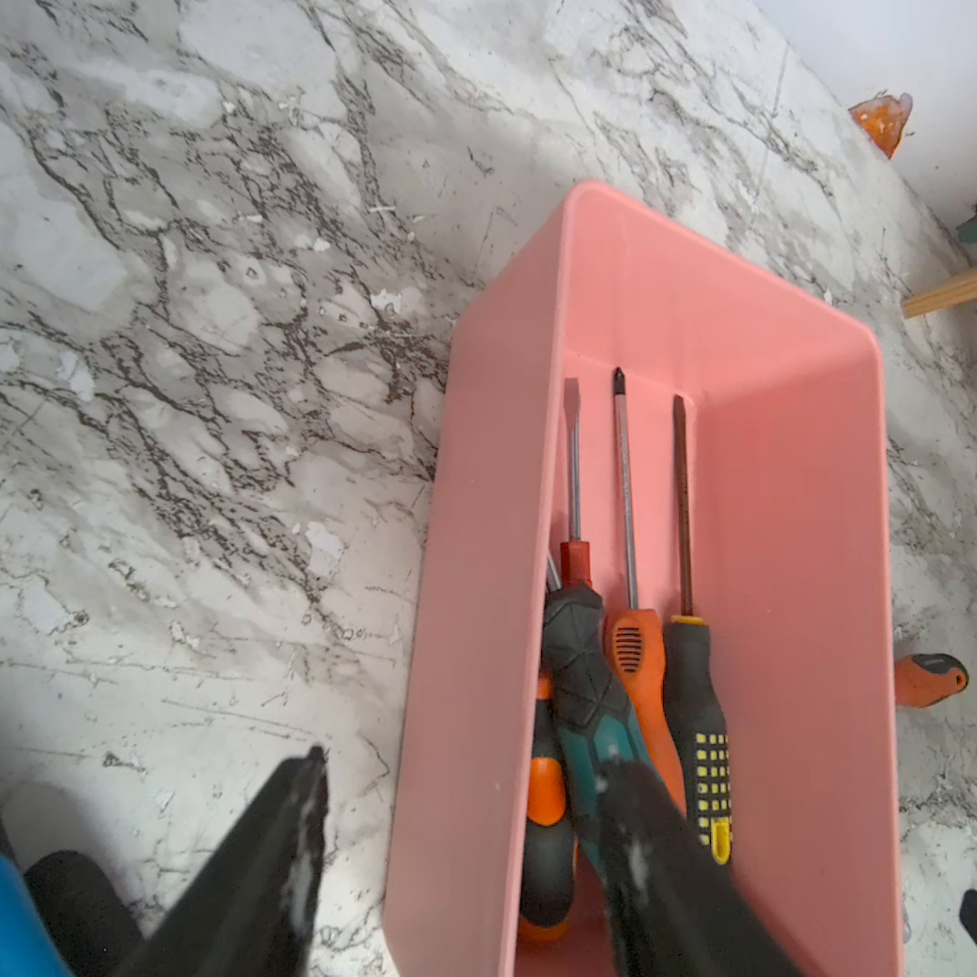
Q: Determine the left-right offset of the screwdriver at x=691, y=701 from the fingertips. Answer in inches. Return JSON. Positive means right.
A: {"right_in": 3.6}
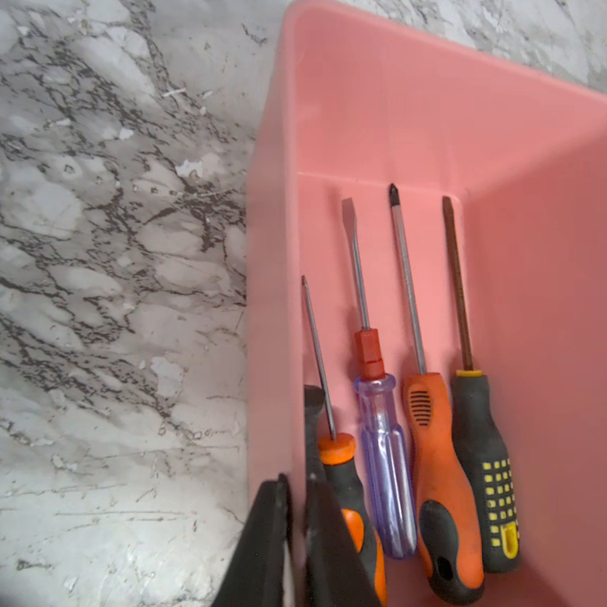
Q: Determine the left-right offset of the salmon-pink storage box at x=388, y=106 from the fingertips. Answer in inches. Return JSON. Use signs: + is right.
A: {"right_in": 1.5}
